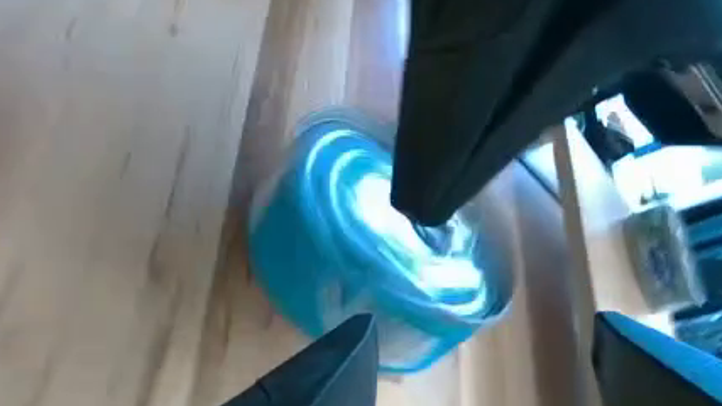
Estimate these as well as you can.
Given the point at 580,301 and the point at 717,239, the farther one from the lens is the point at 717,239.
The distance between the camera and the point at 340,49 comes out to 26 cm.
The distance between the camera and the point at 572,163 comes out to 34 cm.
